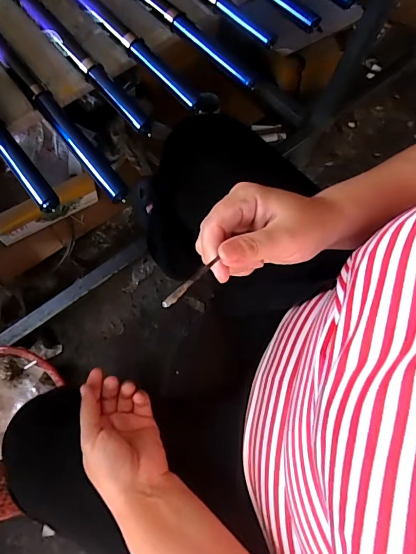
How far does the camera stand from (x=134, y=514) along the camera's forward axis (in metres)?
0.34

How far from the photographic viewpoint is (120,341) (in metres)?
1.06

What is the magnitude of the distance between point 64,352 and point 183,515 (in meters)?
0.76

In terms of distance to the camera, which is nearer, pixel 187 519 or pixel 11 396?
pixel 187 519

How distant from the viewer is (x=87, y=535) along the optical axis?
44.6 cm

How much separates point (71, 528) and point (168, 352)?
0.64 m

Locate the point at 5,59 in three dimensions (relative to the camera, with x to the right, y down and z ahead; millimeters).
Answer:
(-181, -195, 292)

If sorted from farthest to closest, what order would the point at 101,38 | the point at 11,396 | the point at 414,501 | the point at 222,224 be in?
the point at 11,396 > the point at 101,38 > the point at 222,224 > the point at 414,501

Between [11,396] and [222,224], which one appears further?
[11,396]

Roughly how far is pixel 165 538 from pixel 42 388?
555mm

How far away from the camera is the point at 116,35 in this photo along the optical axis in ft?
1.02

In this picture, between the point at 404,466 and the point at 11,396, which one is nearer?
the point at 404,466

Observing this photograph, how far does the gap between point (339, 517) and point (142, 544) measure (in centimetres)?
18.7

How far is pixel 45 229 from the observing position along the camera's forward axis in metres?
0.93

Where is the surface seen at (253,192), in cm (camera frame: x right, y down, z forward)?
(2.8, -6.3, 27.6)

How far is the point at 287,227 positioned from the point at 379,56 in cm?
137.6

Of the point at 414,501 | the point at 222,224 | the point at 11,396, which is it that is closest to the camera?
the point at 414,501

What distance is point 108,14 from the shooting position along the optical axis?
0.31m

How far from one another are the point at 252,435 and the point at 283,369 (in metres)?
0.07

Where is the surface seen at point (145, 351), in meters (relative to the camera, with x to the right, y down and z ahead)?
(-0.186, 0.183, 1.075)

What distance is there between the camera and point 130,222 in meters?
1.09

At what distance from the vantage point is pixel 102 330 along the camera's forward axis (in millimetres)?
1062

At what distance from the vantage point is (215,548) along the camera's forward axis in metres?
0.34
